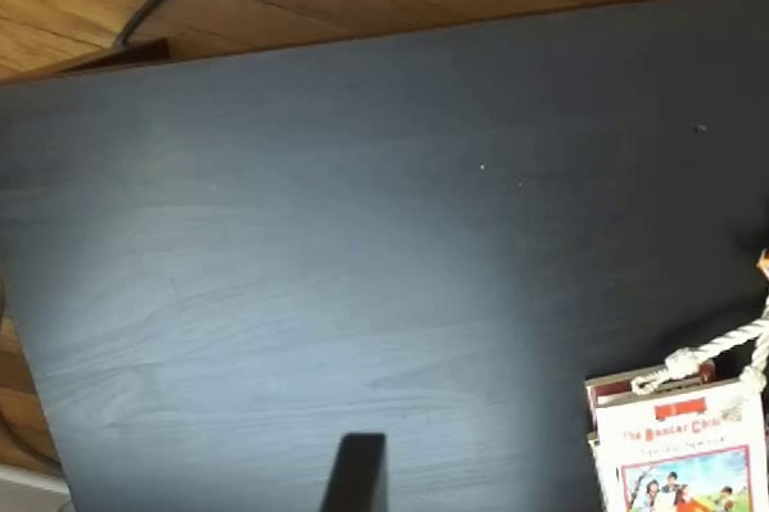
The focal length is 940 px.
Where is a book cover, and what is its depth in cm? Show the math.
Position in the image: (683, 439)
Opposite edges: (606, 506), (765, 479)
Apparent size = √((765 - 606)² + (506 - 479)²) = 161 px
Real size ≈ 13.2 cm
Depth = focal length · real size / apparent size = 940 · 13.2 / 161 = 77.1 cm
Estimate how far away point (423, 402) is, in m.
0.798
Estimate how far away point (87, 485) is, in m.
0.827
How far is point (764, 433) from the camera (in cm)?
76.7
